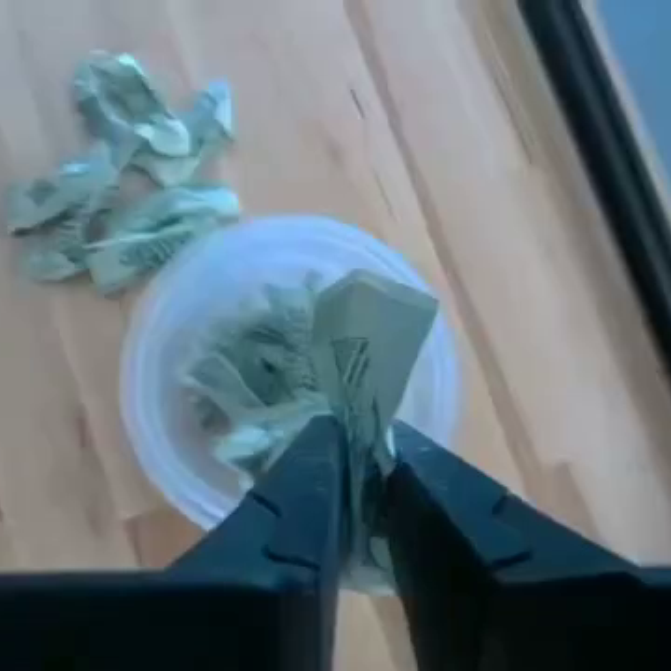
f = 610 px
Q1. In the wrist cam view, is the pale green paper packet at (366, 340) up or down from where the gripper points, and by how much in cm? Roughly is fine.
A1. up by 2

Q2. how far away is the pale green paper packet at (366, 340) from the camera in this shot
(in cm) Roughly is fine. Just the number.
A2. 10

